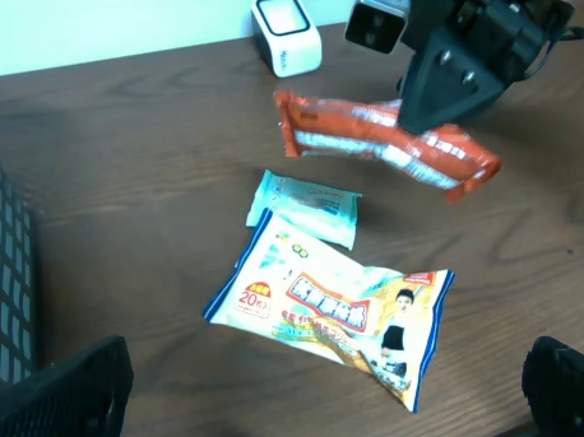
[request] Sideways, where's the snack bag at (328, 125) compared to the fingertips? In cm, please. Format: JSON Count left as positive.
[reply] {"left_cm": -0.3}
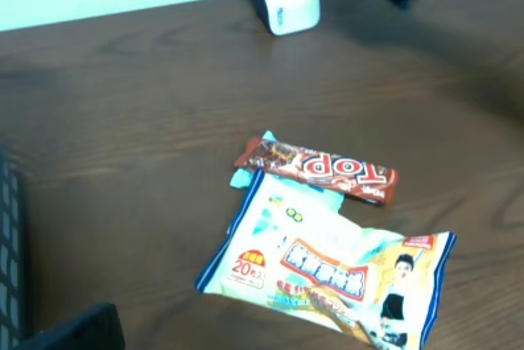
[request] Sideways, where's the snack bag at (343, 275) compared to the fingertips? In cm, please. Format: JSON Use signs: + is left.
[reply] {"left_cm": -2.0}
